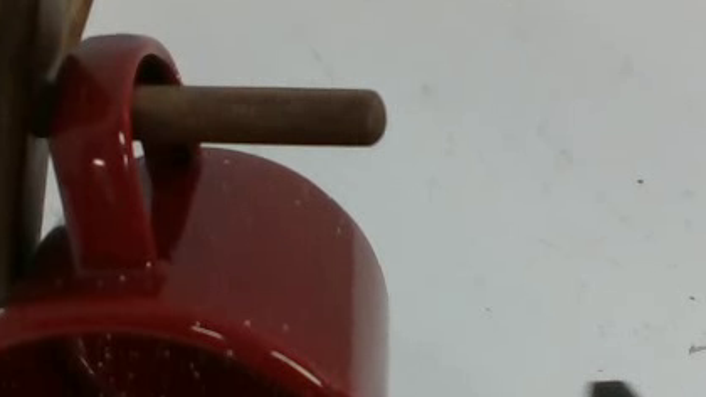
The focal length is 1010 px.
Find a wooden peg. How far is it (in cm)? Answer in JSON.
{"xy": [263, 116], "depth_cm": 16.9}
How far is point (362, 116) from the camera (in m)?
0.165
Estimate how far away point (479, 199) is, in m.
0.543
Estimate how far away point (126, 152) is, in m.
0.171
